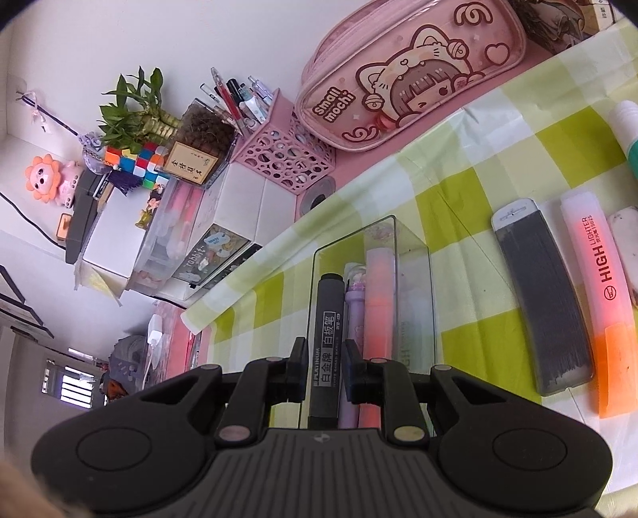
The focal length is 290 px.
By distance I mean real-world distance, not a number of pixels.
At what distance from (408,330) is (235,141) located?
29.6cm

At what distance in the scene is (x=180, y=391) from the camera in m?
0.078

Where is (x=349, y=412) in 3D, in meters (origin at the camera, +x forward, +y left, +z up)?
(0.167, -0.017, -0.082)

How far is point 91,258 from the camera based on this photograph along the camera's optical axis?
0.916 feet

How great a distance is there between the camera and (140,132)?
0.272m

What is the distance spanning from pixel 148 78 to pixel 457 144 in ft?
1.130

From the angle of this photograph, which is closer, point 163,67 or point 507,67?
point 507,67

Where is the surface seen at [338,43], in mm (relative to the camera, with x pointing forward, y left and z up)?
(190, -15, 194)

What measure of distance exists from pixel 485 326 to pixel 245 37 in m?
0.347

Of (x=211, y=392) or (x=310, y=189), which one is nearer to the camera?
(x=211, y=392)

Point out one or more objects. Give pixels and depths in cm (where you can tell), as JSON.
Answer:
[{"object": "grey case", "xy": [540, 295], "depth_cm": 12.6}, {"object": "marker", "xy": [325, 338], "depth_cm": 18.7}, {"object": "orange highlighter", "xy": [601, 295]}, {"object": "pink pouch", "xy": [410, 71], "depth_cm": 19.4}, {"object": "eraser", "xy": [626, 239]}]

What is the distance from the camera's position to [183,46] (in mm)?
232

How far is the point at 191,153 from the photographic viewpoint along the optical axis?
0.974 feet

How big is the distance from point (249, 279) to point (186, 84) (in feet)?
0.837

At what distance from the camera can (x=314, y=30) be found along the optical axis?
0.762 ft

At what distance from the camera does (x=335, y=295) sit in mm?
198

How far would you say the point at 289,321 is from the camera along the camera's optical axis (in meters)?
0.293

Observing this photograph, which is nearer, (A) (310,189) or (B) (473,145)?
(B) (473,145)
